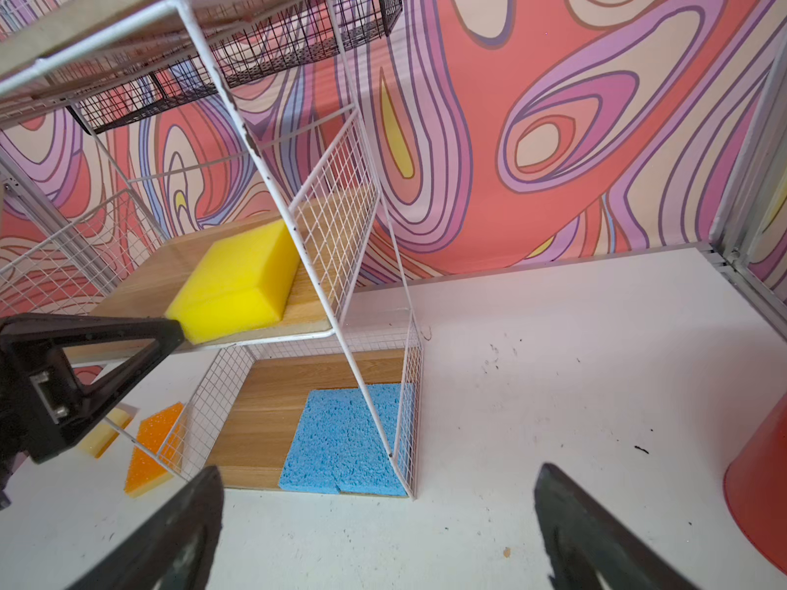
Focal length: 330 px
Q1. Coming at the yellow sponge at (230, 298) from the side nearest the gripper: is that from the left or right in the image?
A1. right

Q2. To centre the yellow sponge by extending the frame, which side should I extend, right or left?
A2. left

